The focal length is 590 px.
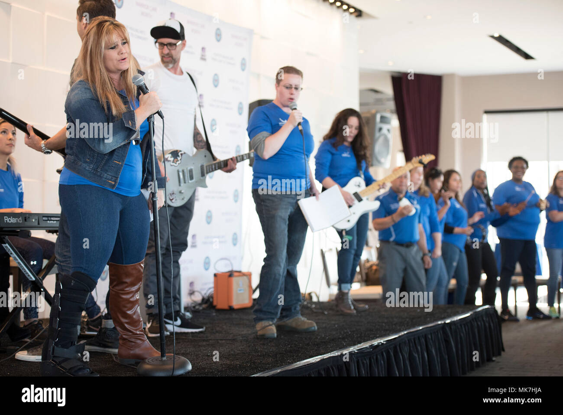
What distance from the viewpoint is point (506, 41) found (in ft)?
28.0

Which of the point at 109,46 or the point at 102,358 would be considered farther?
the point at 102,358

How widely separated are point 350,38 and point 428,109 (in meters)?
3.51

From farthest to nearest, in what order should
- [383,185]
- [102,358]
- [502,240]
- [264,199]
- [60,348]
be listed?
[502,240], [383,185], [264,199], [102,358], [60,348]

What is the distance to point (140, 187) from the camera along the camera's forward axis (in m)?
2.15

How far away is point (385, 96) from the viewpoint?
12.1m

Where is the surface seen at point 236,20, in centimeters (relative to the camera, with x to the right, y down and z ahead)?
(-42, -175, 553)

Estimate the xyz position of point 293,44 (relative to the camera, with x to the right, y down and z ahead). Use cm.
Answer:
(13, -176, 639)

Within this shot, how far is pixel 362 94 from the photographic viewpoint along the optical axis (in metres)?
12.2

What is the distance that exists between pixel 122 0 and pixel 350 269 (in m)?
2.48

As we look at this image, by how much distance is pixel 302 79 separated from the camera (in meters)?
3.22

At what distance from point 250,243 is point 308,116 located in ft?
5.46

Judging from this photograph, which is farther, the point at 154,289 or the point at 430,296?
the point at 430,296

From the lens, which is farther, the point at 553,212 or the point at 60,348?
the point at 553,212

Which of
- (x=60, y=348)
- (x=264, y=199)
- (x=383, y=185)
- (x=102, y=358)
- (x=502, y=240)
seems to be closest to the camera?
(x=60, y=348)

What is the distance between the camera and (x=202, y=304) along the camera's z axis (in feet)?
16.1

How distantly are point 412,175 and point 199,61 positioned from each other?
2107 mm

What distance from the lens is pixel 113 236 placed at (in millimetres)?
2006

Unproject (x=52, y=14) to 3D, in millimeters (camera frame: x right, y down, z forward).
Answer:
(-1498, -1264, 3861)

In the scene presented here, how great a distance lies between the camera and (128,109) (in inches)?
80.2

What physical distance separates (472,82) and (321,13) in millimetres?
4872

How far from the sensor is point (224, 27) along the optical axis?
17.1 feet

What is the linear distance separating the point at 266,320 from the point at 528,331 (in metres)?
3.40
